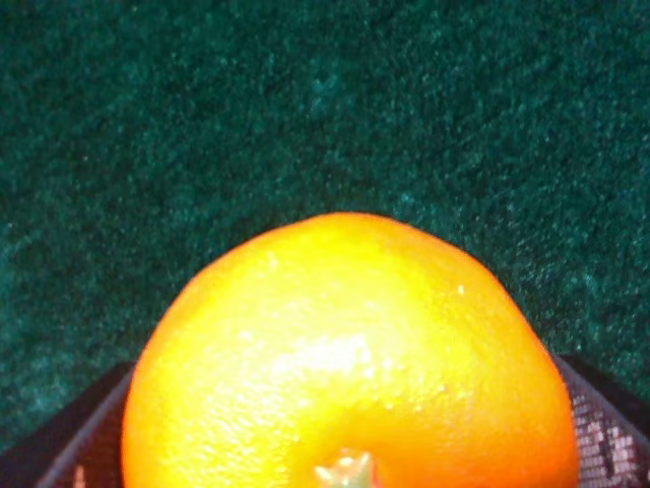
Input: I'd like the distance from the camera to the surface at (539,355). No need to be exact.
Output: roughly 9 centimetres
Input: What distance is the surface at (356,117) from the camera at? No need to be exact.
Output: roughly 14 centimetres
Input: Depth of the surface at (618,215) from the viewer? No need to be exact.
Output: roughly 13 centimetres
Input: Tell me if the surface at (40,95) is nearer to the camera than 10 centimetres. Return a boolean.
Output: false
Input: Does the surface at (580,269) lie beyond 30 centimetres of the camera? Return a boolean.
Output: false
